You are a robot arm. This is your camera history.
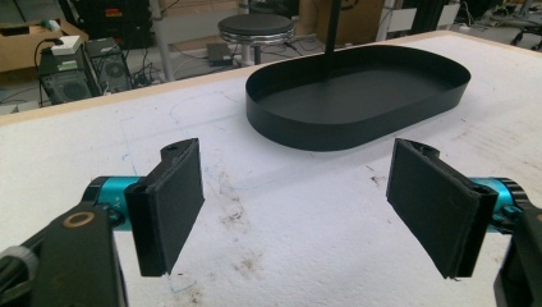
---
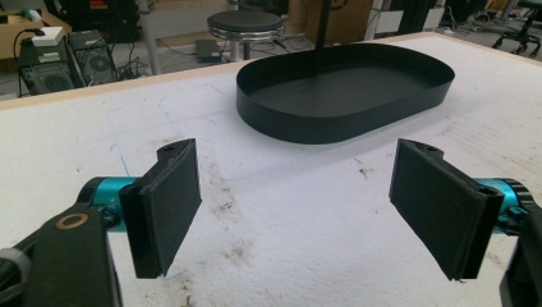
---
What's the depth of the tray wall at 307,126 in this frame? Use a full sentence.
The distance between the lens and the tray wall at 307,126 is 25.6 cm.

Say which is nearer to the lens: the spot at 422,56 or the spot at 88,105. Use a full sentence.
Between the spot at 422,56 and the spot at 88,105, the one closer to the camera is the spot at 88,105.

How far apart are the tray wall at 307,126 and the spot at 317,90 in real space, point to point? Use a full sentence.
The real-world distance between the tray wall at 307,126 and the spot at 317,90 is approximately 12.5 cm.

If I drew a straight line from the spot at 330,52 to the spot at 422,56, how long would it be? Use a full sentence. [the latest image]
The 3D distance between the spot at 330,52 and the spot at 422,56 comes to 13.5 cm.

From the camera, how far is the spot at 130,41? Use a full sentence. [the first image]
From where the picture was taken, the spot at 130,41 is about 228.9 cm away.

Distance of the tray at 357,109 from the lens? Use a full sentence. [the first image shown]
The tray at 357,109 appears at a camera distance of 33.2 cm.

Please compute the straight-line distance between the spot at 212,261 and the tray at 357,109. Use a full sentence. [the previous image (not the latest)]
Measured in 3D, the distance from the spot at 212,261 to the tray at 357,109 is 24.3 cm.

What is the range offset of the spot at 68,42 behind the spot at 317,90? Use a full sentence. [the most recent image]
Seen from the camera, the spot at 68,42 lies further off than the spot at 317,90 by about 101.7 cm.

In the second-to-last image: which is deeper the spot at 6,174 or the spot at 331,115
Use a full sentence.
Between the spot at 6,174 and the spot at 331,115, the more distant from the lens is the spot at 331,115.

